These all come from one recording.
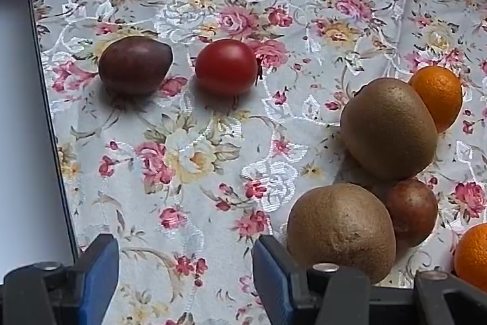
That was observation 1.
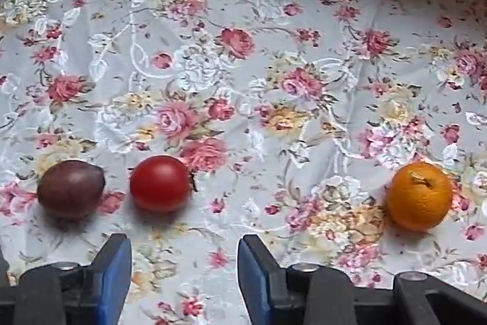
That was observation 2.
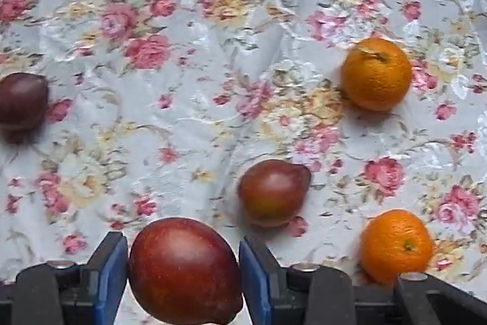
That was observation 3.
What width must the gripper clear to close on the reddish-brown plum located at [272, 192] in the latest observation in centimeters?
around 3.5 centimetres
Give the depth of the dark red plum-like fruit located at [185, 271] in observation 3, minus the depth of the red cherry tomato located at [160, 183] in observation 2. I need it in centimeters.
-16.1 centimetres
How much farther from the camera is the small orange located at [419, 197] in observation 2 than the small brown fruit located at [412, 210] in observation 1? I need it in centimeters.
3.5 centimetres
